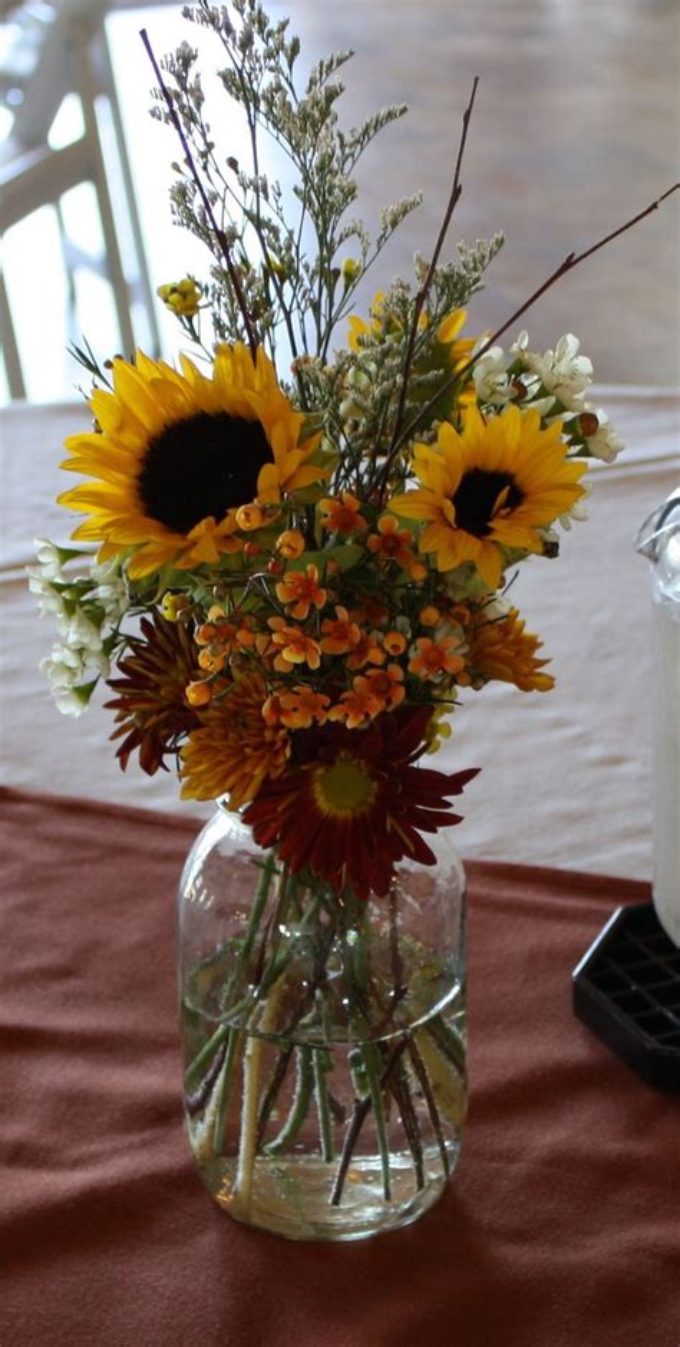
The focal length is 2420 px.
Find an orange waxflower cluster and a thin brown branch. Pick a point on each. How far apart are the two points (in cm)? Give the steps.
Orange waxflower cluster: pixel (345, 632), depth ≈ 84.2 cm
Thin brown branch: pixel (432, 264), depth ≈ 82.9 cm
Gap in the image plane ≈ 12.9 cm
Depth gap = 84.2 - 82.9 = 1.3 cm
Straight-line distance = √(gap in the image plane² + depth gap²) = √(12.9² + 1.3²) = 13.0 cm
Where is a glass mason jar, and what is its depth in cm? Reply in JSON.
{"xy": [322, 1036], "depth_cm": 95.8}
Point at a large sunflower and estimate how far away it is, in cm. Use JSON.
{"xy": [185, 457], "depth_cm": 83.5}
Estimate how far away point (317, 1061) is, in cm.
95.9
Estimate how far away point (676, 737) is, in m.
1.05
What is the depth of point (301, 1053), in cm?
96.0
